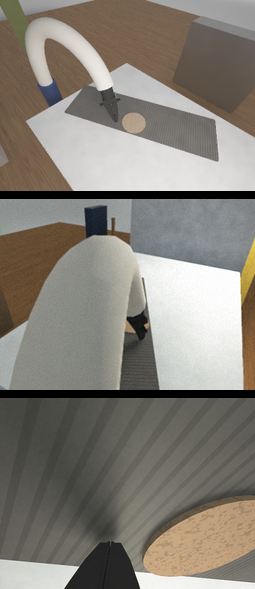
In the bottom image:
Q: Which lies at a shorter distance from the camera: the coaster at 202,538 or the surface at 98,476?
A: The surface at 98,476
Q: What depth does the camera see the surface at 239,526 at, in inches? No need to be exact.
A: 4 in
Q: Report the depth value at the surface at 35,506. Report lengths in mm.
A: 69 mm
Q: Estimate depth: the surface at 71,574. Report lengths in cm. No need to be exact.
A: 13 cm
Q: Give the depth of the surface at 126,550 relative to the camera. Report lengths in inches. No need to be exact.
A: 4 in
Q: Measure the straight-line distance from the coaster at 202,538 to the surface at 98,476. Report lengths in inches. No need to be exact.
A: 3 in
